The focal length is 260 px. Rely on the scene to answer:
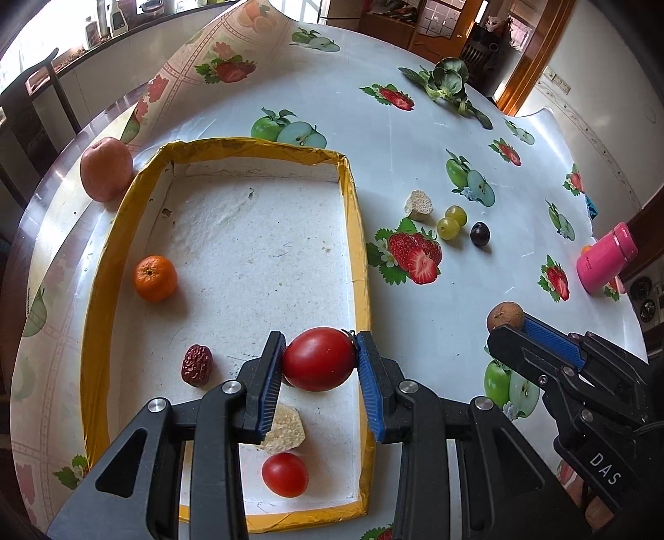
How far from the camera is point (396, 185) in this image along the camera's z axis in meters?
0.270

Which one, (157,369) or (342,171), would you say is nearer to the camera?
(157,369)

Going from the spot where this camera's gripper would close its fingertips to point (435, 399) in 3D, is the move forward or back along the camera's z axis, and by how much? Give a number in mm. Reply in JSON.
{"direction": "back", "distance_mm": 61}

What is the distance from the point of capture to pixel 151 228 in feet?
0.645

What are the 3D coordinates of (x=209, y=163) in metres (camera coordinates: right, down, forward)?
(-0.109, -0.108, 0.222)

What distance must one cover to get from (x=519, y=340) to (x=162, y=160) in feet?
0.979

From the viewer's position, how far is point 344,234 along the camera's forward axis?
225 millimetres

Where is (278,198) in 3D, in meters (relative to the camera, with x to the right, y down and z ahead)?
(-0.039, -0.070, 0.234)

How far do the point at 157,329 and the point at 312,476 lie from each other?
158mm

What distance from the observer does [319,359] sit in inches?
4.01

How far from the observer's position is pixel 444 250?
0.243 meters

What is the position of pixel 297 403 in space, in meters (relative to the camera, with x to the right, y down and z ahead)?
(-0.015, 0.091, 0.160)

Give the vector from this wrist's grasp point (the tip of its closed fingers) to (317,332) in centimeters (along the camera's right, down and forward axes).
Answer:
(-0.1, -0.9, -2.0)

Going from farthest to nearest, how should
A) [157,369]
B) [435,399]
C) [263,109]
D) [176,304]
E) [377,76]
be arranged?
[377,76] > [263,109] > [176,304] > [157,369] > [435,399]

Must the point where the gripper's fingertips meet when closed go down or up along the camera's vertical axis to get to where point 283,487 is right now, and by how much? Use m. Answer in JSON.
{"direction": "down", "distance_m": 0.093}

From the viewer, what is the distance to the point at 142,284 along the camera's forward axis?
15.3cm

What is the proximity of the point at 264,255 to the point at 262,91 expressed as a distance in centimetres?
24.9

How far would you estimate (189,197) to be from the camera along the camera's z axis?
219mm

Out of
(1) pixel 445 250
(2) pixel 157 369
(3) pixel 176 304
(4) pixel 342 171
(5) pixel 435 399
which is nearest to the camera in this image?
(5) pixel 435 399

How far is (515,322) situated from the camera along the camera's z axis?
0.341 feet

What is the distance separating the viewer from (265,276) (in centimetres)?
20.0

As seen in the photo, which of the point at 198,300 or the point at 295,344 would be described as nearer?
the point at 295,344

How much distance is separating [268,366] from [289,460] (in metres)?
0.085

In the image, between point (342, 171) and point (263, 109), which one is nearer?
point (342, 171)

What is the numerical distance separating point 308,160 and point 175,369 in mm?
216

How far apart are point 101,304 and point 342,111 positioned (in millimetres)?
337

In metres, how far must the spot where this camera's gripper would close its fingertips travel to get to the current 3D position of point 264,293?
0.079
